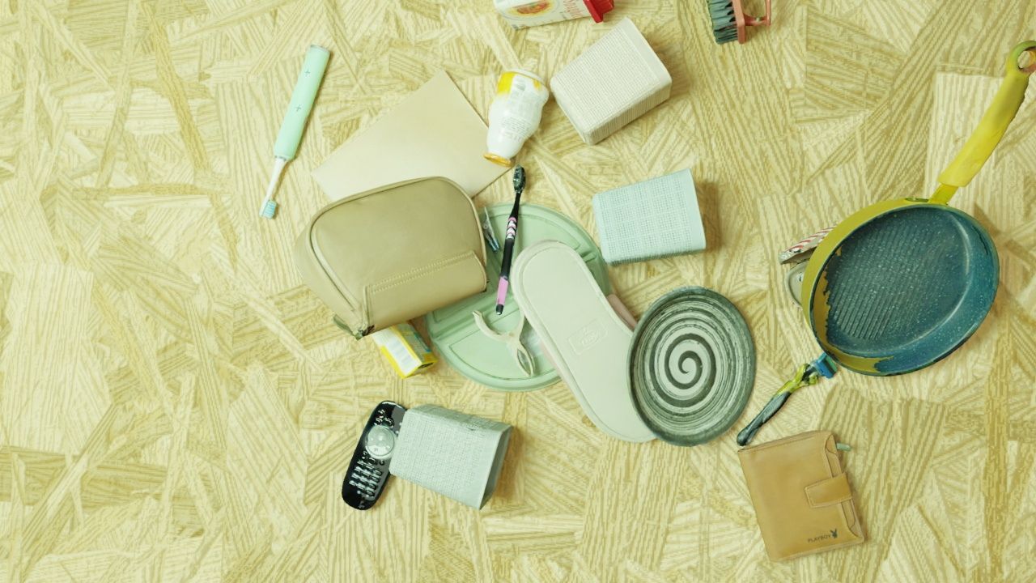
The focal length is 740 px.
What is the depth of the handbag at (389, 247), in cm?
80.9
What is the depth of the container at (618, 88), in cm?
85.0
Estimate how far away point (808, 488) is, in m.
0.82
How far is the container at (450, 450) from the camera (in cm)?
85.6
